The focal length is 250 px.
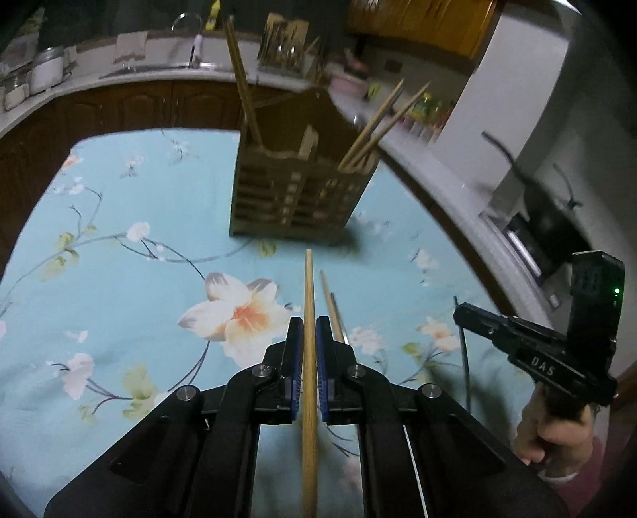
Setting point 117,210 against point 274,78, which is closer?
point 117,210

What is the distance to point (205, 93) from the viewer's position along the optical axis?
89.0cm

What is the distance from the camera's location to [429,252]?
40.5 cm

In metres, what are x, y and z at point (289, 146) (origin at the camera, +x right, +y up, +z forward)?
(-0.020, 0.137, 0.270)

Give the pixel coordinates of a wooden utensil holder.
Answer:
[295, 191]

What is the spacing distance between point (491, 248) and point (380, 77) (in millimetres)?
1560

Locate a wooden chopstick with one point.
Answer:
[309,287]

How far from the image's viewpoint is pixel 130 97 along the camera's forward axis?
0.73 meters

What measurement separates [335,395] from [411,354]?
0.23 m

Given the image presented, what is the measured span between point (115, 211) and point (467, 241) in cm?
65.2

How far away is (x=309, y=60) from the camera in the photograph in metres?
1.25

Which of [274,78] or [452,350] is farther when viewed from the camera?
[274,78]

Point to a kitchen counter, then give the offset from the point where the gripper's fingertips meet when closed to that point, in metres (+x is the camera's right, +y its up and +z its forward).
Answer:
(438, 175), offset (0.383, 0.284, 0.479)

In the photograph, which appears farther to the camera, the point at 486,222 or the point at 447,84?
the point at 447,84

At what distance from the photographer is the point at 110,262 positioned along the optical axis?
0.20 meters

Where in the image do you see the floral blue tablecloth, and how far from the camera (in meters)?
[120,279], 0.198 meters

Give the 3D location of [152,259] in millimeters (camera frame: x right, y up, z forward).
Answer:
(-166, 3, 228)

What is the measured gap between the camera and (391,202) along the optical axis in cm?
48.2

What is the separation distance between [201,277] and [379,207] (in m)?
0.35

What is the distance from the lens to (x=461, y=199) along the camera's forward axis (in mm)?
544

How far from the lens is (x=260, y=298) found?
244 mm
